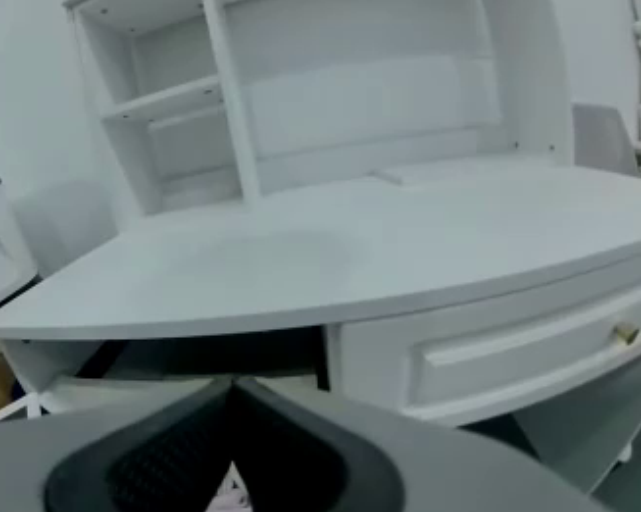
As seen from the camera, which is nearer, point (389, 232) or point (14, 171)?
point (389, 232)

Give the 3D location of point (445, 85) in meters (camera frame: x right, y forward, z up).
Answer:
(0.342, 0.708, 0.423)

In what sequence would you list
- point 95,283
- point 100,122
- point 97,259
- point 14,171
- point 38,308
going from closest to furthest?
point 38,308 < point 95,283 < point 97,259 < point 100,122 < point 14,171

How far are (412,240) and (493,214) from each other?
128mm

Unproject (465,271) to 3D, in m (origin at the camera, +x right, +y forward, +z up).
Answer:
(0.117, 0.241, -0.013)

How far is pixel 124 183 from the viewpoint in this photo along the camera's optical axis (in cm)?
51.6

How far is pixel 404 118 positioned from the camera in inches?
28.56

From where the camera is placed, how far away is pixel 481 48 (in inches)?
26.93

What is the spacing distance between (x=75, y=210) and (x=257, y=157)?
0.61m

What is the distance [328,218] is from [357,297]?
218mm

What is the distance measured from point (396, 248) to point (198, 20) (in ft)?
2.38

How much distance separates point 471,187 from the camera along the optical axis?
49.0 centimetres

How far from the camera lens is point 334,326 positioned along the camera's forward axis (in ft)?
0.73

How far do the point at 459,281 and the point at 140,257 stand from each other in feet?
1.23

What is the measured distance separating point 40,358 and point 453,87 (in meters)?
1.02

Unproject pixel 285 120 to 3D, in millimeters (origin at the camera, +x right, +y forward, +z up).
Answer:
(-75, 692, 334)

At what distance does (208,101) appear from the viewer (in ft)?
1.89

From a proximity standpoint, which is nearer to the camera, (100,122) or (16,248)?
(100,122)

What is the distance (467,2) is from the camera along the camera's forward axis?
2.095 feet

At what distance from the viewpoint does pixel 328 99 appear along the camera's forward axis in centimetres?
68.7

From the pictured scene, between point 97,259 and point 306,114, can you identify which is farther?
point 306,114

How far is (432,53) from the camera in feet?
2.22

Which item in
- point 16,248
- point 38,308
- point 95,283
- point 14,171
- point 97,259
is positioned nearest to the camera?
point 38,308
